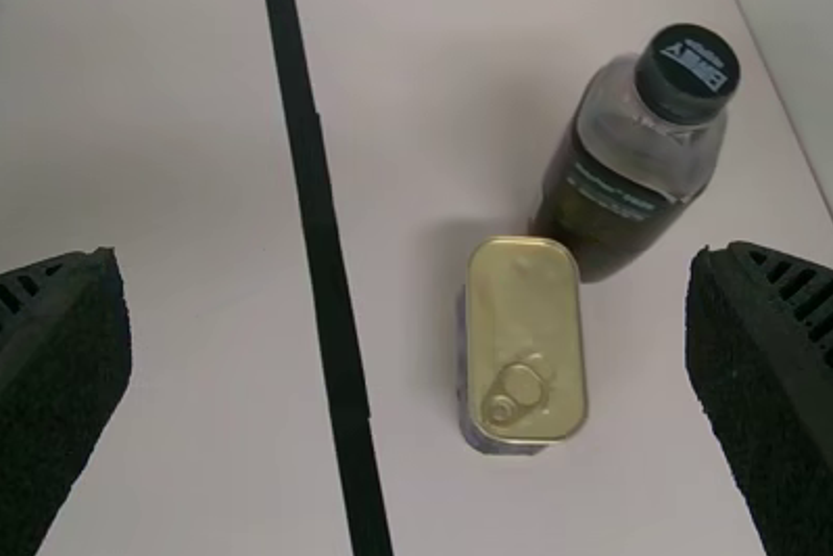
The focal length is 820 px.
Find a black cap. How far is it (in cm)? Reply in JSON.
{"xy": [685, 72], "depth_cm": 32.4}
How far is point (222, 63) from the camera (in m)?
0.483
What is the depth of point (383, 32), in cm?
51.3
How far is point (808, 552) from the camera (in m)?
0.077
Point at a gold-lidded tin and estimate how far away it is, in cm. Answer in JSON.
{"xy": [522, 368], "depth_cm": 38.4}
